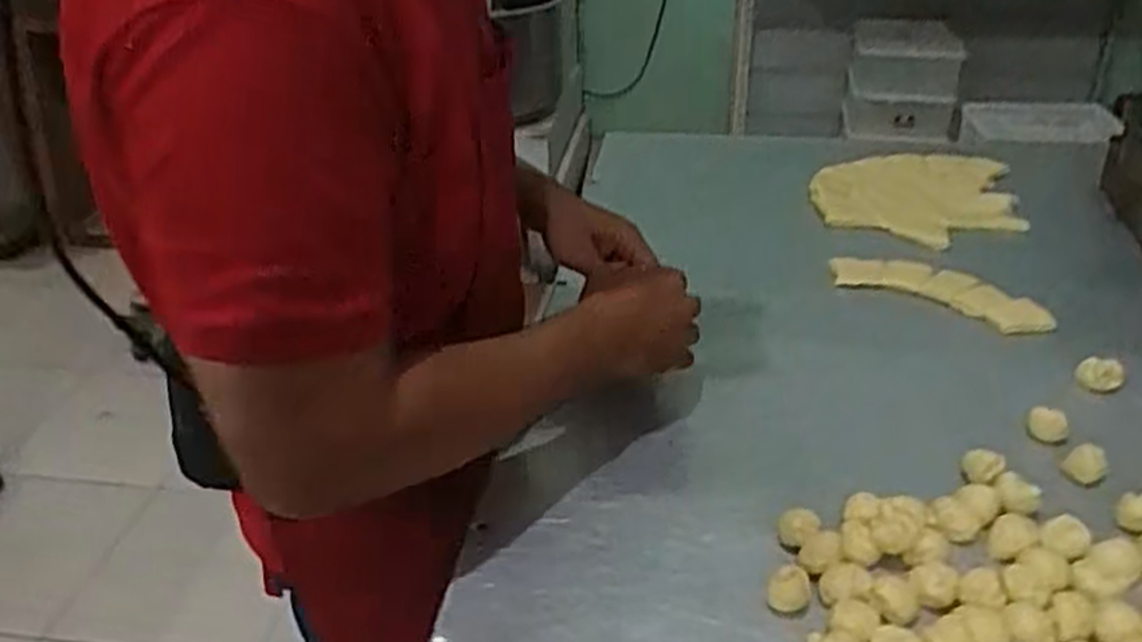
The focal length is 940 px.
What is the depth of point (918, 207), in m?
1.12
